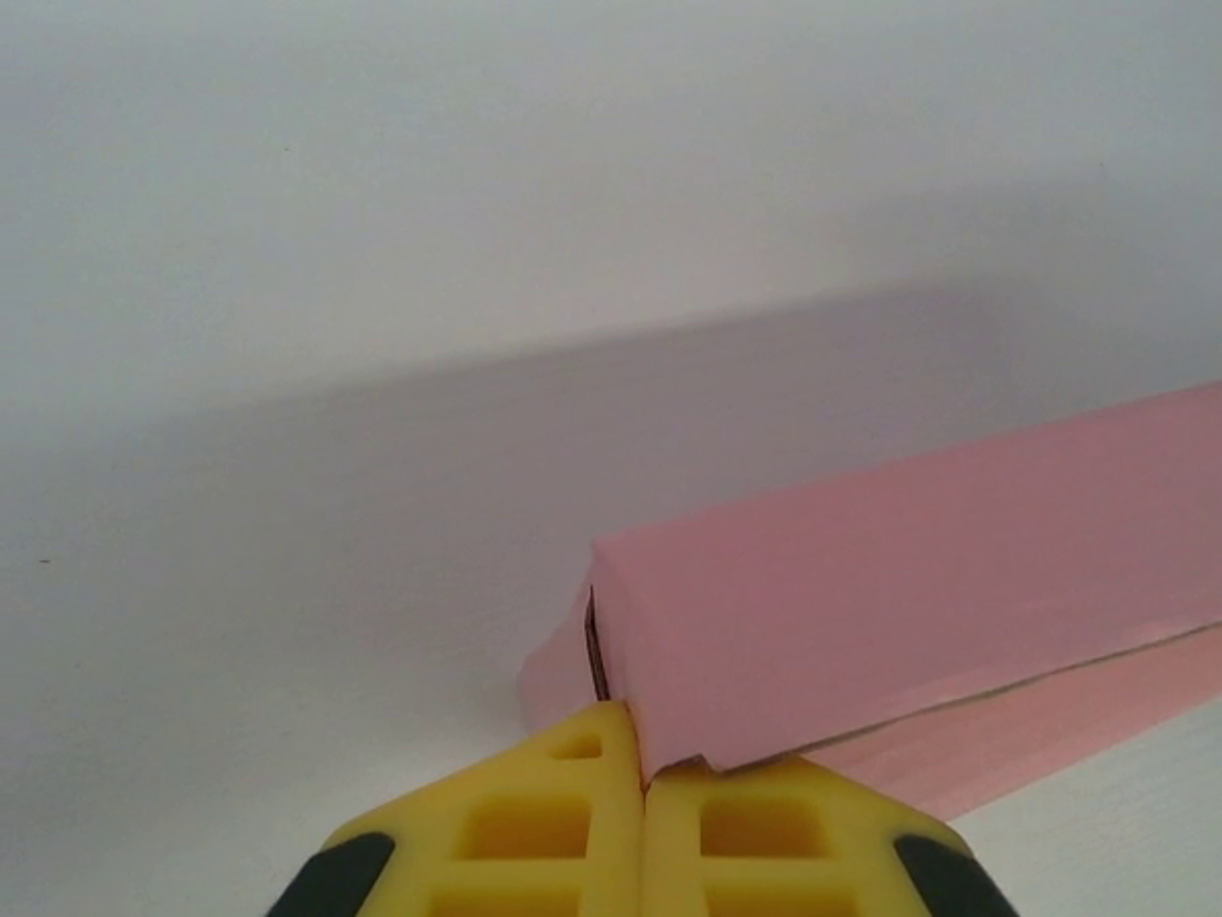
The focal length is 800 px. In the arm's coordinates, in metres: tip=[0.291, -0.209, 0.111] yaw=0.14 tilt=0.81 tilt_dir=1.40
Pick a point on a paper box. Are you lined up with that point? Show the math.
Paper box: at (937, 579)
Going straight down, the gripper lands at: (532, 731)
Error right in the picture ≈ 0.031 m
Error up in the picture ≈ 0.019 m
Picture right, in the arm's axes = (cos(yaw), sin(yaw)) = (cos(0.14), sin(0.14)) = (0.990, 0.140)
Picture up, in the arm's axes = (-sin(yaw), cos(yaw)) = (-0.140, 0.990)
Move = error right × picture right + error up × picture up = 0.031 × (0.990, 0.140) + 0.019 × (-0.140, 0.990) = (0.028, 0.023) m
New position = tip + move = (0.291, -0.209) + (0.028, 0.023) = (0.319, -0.186) m
Length of the move = √(0.028² + 0.023²) = 0.036 m
Lined up (within 0.02 m)? 0.036 ≥ 0.02, so no
